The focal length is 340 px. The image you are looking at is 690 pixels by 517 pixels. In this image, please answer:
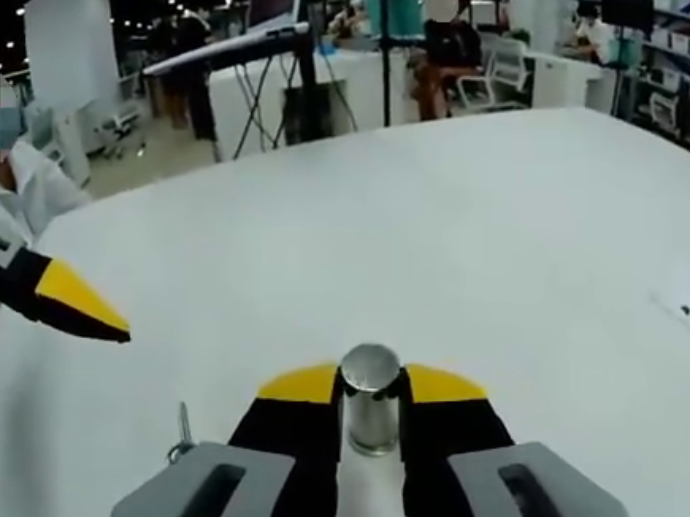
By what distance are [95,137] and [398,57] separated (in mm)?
3226

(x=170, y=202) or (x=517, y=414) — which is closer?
(x=517, y=414)

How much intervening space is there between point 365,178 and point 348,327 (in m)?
0.210

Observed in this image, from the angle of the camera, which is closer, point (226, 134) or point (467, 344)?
point (467, 344)

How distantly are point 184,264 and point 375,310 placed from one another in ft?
0.543

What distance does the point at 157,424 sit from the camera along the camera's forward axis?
0.486ft

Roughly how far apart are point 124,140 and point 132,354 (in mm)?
4279

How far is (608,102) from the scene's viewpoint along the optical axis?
2.426 metres

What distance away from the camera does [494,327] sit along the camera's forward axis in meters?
0.188

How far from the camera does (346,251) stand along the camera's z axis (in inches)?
10.35

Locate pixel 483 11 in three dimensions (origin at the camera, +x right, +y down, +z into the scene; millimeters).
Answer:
(2443, -4268, 4349)

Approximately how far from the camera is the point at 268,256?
26.5 centimetres

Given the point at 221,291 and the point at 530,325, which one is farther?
the point at 221,291

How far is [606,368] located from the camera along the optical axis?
0.480 feet

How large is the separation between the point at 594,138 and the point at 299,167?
519 mm

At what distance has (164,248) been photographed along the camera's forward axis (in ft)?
0.928

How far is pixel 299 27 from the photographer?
40.0cm

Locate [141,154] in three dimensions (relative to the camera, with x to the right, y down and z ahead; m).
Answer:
(-2.126, -1.011, 2.904)

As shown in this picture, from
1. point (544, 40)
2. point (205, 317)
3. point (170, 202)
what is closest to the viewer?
point (205, 317)

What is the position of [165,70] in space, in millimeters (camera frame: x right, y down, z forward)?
(-255, -253, 366)

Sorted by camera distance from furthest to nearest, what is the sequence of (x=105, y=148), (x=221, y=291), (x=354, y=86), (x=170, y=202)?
(x=105, y=148) > (x=354, y=86) > (x=170, y=202) > (x=221, y=291)

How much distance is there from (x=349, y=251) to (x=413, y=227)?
0.198 feet

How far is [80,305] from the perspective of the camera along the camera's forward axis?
10.2 centimetres
